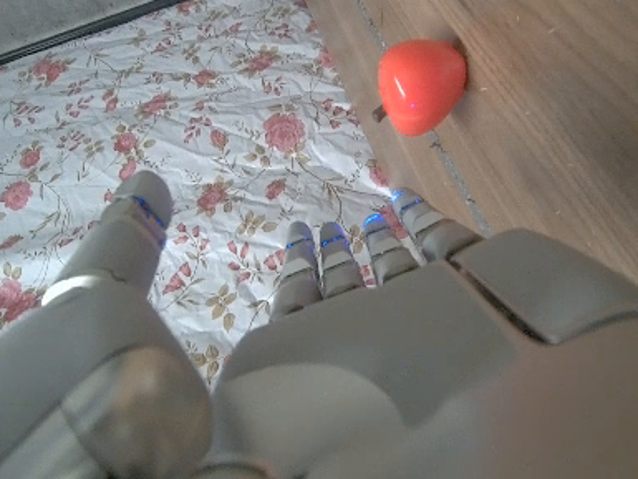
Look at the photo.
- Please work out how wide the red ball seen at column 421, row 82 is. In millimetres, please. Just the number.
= 58
